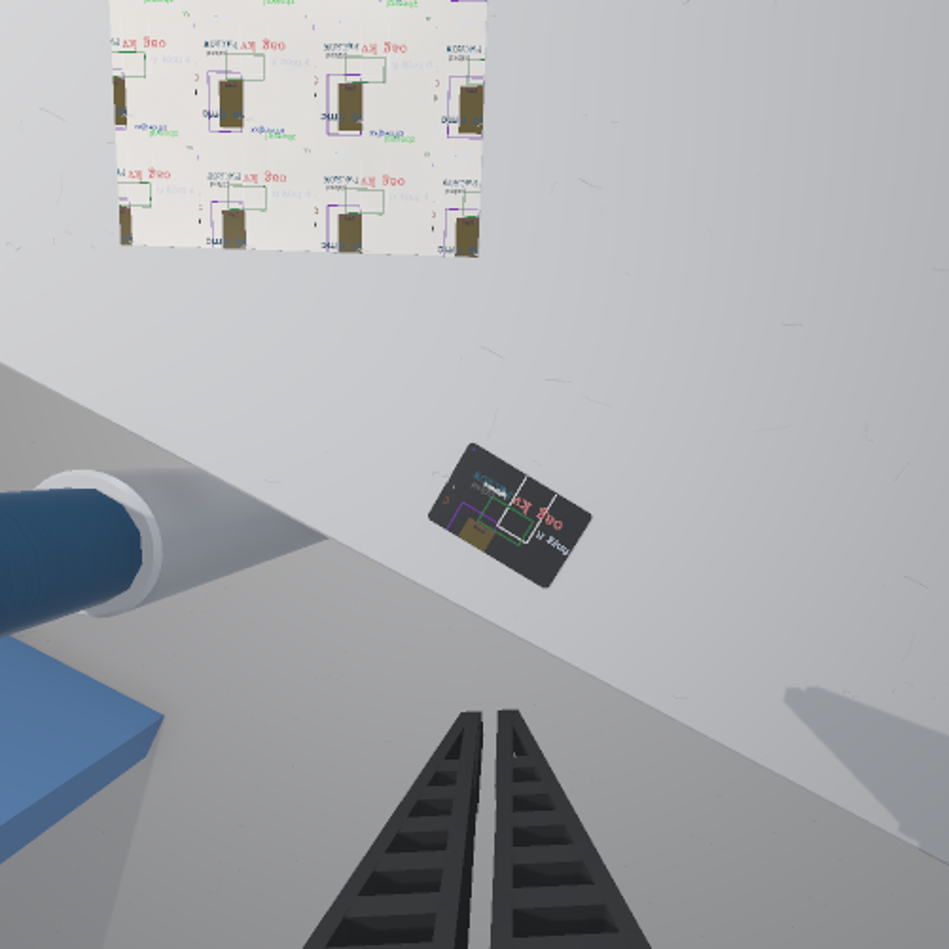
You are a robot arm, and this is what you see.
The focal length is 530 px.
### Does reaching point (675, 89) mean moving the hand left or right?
right

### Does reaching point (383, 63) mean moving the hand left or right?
left

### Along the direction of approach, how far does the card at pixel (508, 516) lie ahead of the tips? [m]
0.184 m

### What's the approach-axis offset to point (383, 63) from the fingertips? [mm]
240 mm

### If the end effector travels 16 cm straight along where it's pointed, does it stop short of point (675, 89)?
yes

